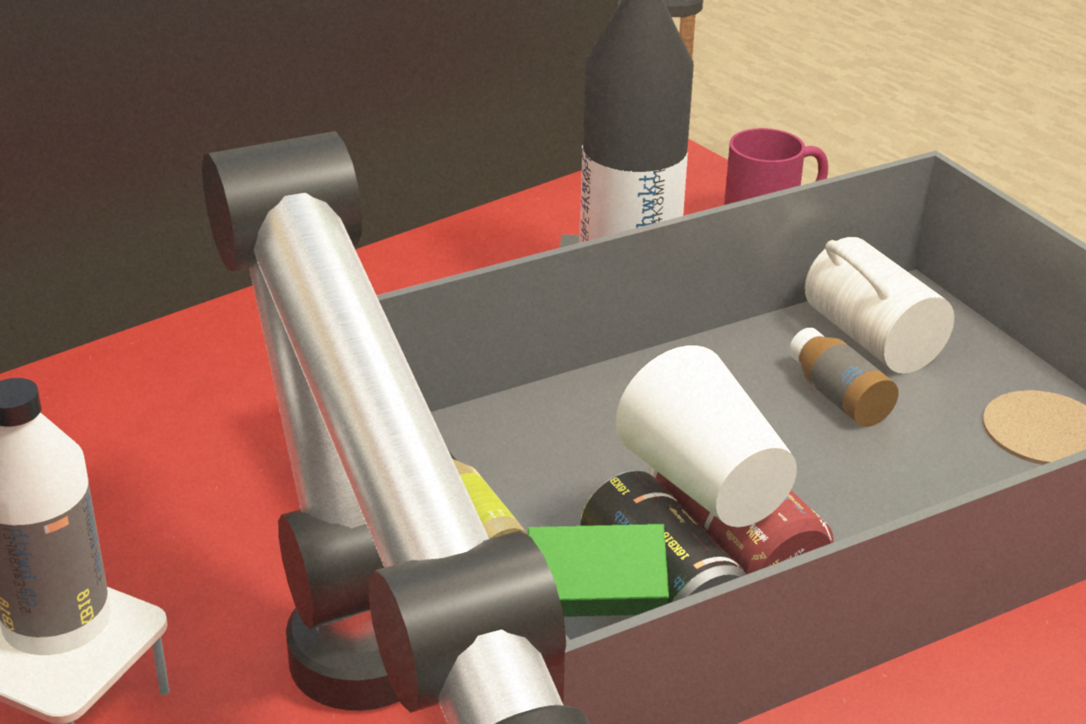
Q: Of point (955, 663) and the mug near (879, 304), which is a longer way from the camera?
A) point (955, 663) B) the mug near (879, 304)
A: B
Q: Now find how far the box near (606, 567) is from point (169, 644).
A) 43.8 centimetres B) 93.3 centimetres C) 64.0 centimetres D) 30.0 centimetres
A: D
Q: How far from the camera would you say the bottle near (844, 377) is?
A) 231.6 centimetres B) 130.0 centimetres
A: B
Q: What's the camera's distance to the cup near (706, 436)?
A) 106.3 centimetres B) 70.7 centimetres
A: A
